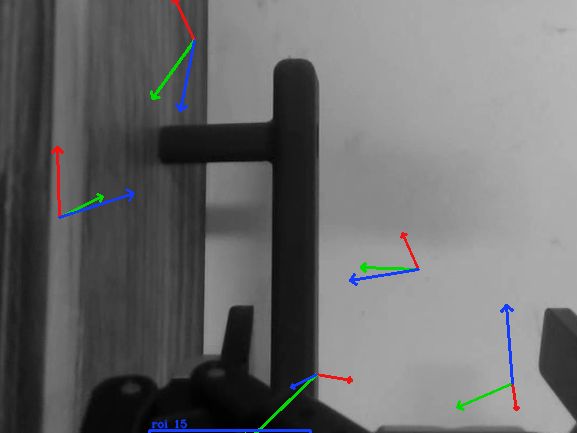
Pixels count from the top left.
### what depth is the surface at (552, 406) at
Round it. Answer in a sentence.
It's 27 centimetres away.

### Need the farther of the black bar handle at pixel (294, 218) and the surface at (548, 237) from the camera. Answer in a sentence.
The more distant is the surface at (548, 237).

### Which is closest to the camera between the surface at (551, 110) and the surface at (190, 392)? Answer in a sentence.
The surface at (190, 392) sits closer.

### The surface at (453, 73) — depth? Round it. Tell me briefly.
28 centimetres or so.

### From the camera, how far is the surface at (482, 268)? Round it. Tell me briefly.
28 centimetres.

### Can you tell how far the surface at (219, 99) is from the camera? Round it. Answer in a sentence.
It's about 30 centimetres away.

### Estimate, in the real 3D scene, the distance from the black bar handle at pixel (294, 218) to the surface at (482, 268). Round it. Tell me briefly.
approx 10 centimetres

